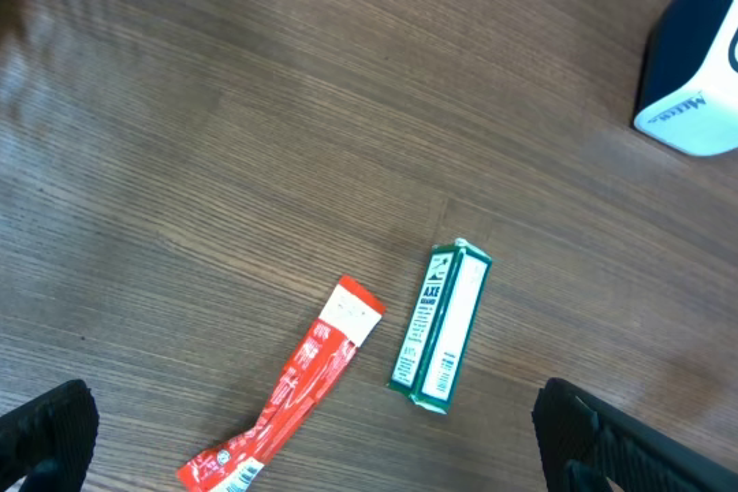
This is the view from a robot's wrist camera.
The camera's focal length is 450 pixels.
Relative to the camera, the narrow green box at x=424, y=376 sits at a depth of 25.2 centimeters.
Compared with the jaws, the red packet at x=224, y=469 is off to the left.
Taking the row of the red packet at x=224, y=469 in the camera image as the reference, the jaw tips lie above it.
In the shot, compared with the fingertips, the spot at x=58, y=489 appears lower.
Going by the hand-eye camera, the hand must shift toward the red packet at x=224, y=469 down.
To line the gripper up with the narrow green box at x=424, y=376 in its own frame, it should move 6.1 centimeters to the right and 10.5 centimeters down.
